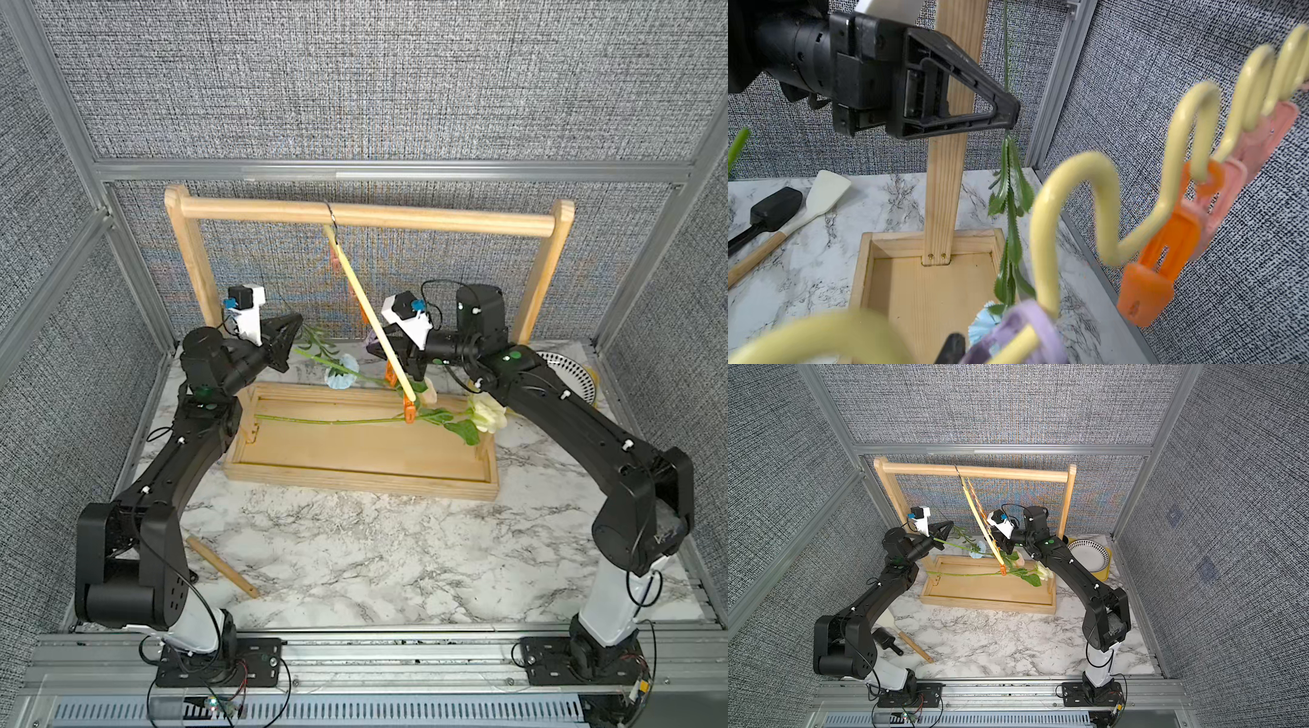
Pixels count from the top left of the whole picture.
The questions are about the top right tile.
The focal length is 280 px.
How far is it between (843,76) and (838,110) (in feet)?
0.065

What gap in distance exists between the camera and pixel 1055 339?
2.73 inches

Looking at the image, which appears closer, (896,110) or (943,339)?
(896,110)

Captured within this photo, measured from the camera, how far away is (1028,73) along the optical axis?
0.670 metres

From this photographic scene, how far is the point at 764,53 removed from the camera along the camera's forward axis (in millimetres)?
186

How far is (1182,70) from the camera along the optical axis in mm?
448

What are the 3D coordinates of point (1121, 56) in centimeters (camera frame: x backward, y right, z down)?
(-55.5, 19.3, -22.2)

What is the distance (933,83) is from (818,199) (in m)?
0.470

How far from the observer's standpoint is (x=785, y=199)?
476 mm

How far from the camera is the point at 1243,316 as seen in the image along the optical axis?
359 millimetres

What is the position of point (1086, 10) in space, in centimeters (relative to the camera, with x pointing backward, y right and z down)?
(-60.3, 13.8, -33.1)

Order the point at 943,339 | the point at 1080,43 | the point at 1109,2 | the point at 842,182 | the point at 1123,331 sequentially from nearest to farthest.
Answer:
the point at 943,339 < the point at 1123,331 < the point at 842,182 < the point at 1109,2 < the point at 1080,43

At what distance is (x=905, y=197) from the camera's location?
598 millimetres

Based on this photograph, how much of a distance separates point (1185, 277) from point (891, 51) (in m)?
0.471

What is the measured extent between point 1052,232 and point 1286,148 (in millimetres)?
392

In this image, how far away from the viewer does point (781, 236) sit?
440 millimetres

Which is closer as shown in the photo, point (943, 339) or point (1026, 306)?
point (1026, 306)

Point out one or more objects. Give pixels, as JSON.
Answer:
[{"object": "hanger", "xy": [1041, 232]}]
